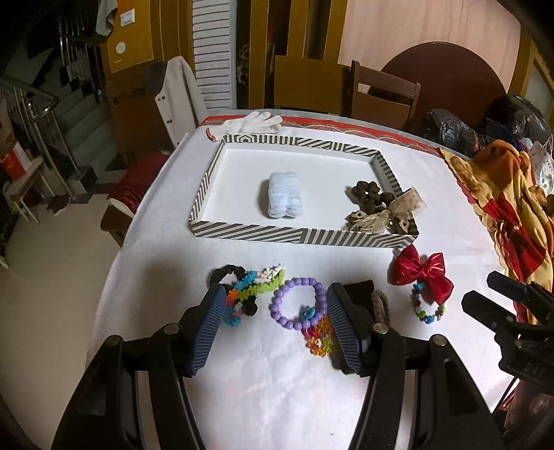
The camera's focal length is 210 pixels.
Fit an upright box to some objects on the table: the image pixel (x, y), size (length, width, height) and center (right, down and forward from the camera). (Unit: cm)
purple beaded bracelet: [320, 308]; [6.7, 6.1, 1.9]; [2.6, 8.8, 23.1] cm
red satin bow: [407, 268]; [11.2, 7.4, 2.4]; [21.5, 7.4, 25.3] cm
striped white tray: [201, 226]; [35.2, 24.5, 3.3]; [5.4, -7.2, 34.8] cm

